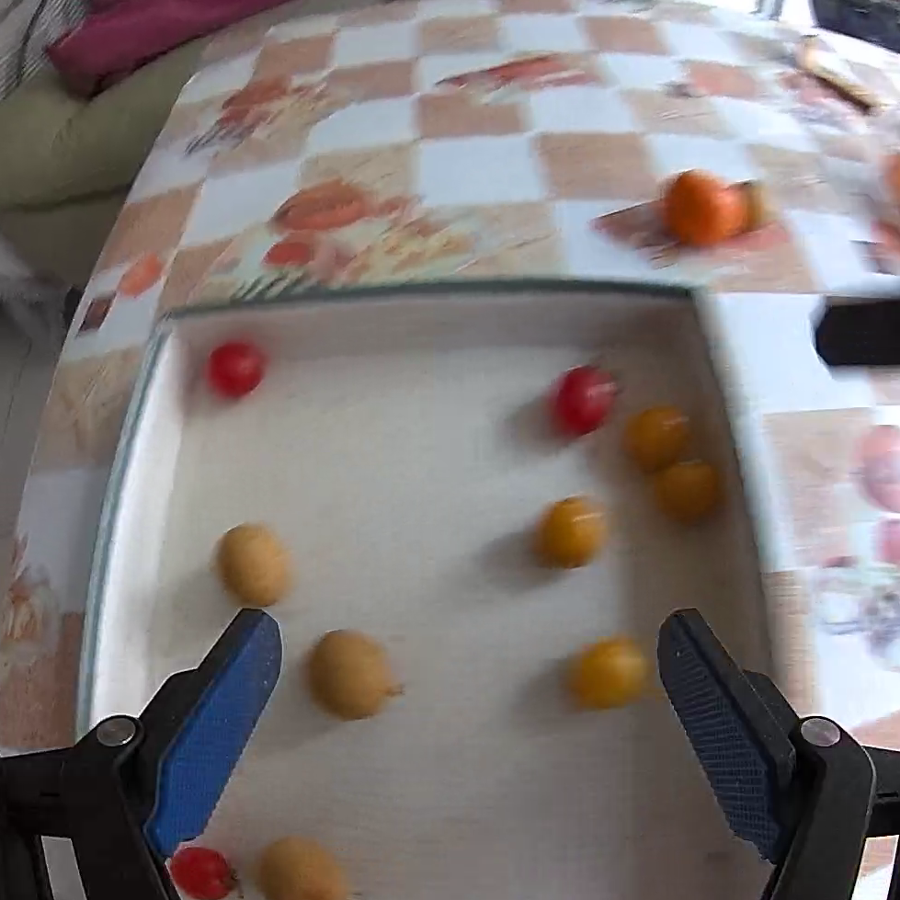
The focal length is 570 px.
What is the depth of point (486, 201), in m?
0.258
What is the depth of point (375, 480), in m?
0.196
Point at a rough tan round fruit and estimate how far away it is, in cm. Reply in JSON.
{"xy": [303, 878], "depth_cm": 12.1}
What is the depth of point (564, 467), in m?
0.194
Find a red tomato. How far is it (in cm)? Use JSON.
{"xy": [236, 368], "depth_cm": 20.3}
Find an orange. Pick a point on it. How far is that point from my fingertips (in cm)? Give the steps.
Where the fingertips would meet: at (468, 610), depth ~ 13.1 cm
Orange: at (655, 438), depth ~ 18.1 cm
Forward = object depth - fingertip depth = 18.1 - 13.1 = 5.0 cm
Right of the fingertips ~ 6.2 cm
Down from the fingertips ~ -4.3 cm
Straight-line distance = sqrt(forward**2 + right**2 + down**2) = sqrt(5.0**2 + 6.2**2 + (-4.3)**2) = 9.1 cm
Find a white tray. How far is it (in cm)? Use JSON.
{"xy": [543, 865], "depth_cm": 13.8}
